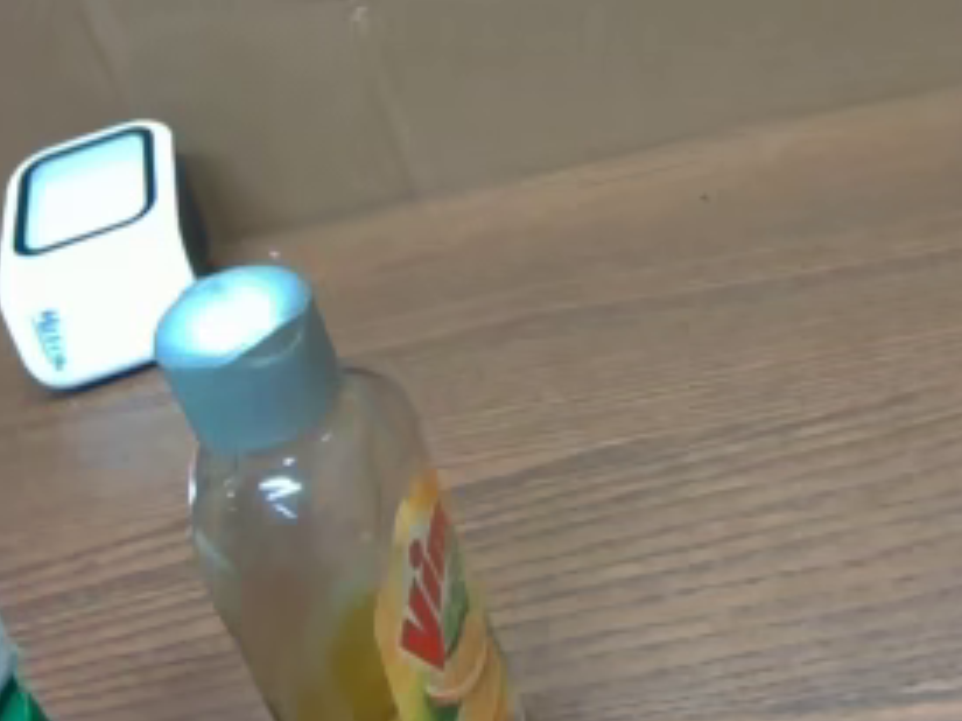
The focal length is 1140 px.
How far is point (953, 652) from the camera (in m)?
0.296
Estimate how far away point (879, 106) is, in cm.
60.9
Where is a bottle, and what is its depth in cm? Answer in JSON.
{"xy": [348, 603], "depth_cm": 22.2}
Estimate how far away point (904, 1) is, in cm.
59.1
